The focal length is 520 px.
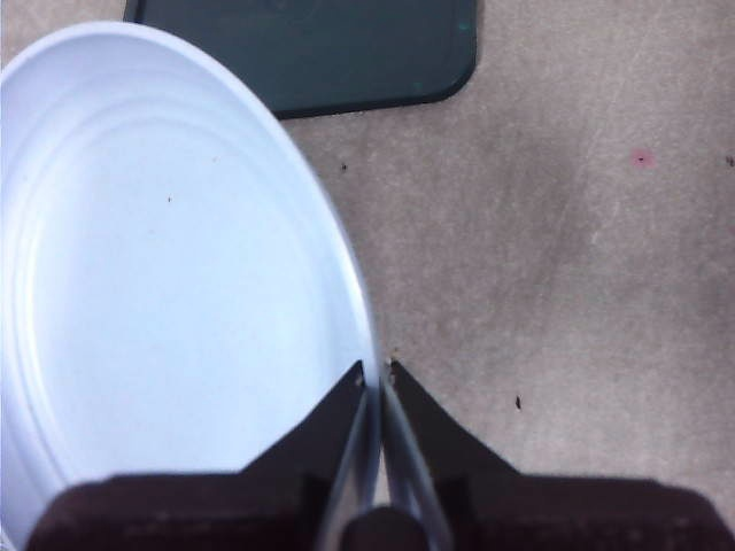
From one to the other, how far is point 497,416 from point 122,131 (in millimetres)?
202

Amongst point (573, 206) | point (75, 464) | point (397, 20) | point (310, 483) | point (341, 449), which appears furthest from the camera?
point (397, 20)

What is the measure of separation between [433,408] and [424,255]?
18.5 centimetres

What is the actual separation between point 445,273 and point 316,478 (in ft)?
0.708

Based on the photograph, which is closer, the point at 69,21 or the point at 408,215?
the point at 408,215

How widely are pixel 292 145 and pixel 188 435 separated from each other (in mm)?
116

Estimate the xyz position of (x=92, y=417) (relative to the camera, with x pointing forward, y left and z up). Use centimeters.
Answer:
(20.2, 11.0, -5.6)

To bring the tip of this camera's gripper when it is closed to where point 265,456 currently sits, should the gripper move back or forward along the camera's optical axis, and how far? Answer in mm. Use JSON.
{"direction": "back", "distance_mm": 39}

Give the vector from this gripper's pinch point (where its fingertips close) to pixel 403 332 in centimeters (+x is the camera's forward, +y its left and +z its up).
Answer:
(15.5, -1.3, -0.2)

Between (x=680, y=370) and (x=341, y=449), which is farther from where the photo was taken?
(x=680, y=370)

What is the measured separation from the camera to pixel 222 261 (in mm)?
171

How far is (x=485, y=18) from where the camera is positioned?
0.300 metres

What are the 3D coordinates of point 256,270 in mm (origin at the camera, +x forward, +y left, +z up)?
(165, 38, 1)

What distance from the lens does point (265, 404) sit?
17.0cm

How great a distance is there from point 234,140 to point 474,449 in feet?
0.378

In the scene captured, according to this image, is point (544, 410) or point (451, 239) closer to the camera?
point (544, 410)

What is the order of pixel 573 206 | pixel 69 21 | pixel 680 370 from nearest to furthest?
pixel 680 370 → pixel 573 206 → pixel 69 21

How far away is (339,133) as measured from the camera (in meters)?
0.317

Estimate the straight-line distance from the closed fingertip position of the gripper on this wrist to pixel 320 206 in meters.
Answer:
0.048

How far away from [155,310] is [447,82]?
0.658 ft

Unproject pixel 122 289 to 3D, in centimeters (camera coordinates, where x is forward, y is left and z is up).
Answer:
(19.2, 9.4, -0.6)

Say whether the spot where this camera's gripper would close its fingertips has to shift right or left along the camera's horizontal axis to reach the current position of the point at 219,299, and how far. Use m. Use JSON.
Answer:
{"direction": "left", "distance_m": 0.054}

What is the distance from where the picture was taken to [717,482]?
218 millimetres

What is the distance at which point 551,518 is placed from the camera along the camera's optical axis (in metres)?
0.053

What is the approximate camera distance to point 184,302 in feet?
0.596

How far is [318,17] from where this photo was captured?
1.096 ft

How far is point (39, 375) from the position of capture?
0.681 feet
